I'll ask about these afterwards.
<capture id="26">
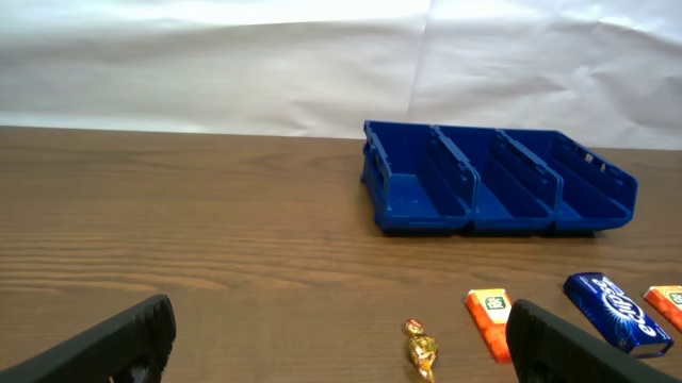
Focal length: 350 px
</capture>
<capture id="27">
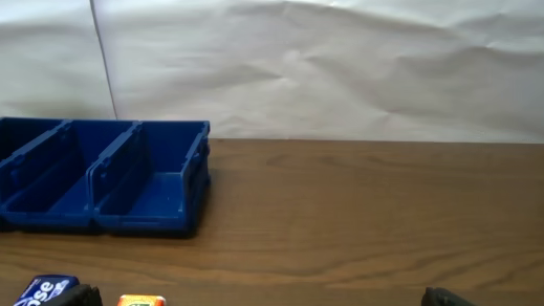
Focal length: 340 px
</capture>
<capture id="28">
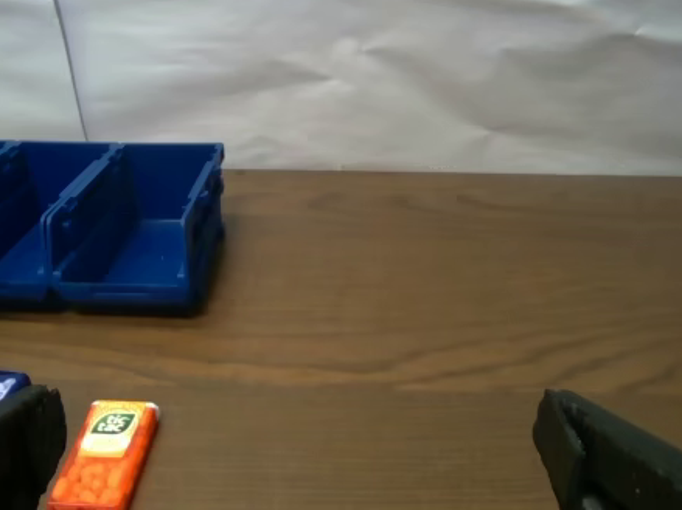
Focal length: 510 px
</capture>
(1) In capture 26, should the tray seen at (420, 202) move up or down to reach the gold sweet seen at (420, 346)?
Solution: down
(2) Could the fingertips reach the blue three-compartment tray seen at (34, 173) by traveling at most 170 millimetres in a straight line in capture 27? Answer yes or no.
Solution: no
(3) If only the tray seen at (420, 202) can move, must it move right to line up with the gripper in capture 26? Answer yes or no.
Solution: no
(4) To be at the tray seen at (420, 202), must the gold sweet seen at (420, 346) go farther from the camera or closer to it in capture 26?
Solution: farther
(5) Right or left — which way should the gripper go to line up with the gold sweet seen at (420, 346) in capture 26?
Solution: right
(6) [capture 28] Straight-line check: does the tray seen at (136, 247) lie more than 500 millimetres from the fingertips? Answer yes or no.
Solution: no
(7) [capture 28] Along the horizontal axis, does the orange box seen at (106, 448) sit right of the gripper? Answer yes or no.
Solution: no
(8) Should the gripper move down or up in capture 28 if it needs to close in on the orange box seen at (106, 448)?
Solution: down
